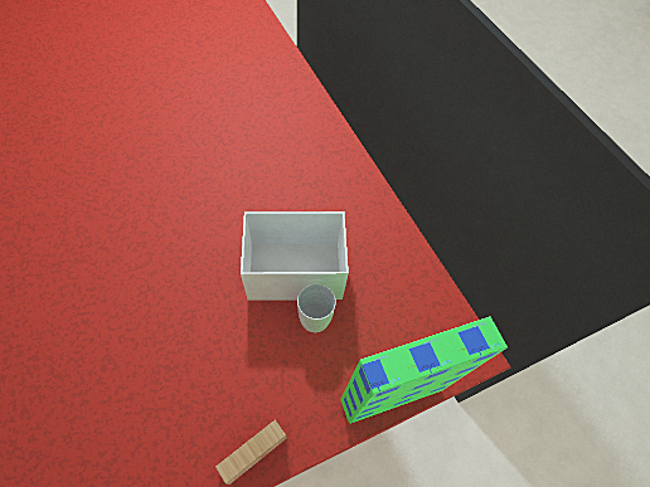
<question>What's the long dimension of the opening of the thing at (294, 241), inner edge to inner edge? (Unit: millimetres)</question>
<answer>~151 mm</answer>
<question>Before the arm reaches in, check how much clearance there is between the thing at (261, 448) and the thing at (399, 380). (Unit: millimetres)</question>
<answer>~92 mm</answer>
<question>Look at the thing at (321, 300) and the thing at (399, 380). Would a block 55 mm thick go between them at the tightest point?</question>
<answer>yes</answer>
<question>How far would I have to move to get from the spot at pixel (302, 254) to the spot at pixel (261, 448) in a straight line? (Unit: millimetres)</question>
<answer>~321 mm</answer>
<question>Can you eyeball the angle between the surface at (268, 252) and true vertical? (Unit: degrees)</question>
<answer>~90 deg</answer>
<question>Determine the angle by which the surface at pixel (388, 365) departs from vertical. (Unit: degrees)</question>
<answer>~90 deg</answer>
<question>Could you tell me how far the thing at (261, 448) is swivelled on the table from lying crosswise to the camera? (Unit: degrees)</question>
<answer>~39 deg</answer>
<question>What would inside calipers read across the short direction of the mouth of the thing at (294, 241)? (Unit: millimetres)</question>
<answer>~102 mm</answer>
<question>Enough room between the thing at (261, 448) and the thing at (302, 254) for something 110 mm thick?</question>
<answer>yes</answer>
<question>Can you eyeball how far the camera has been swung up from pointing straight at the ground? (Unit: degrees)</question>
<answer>~30 deg</answer>
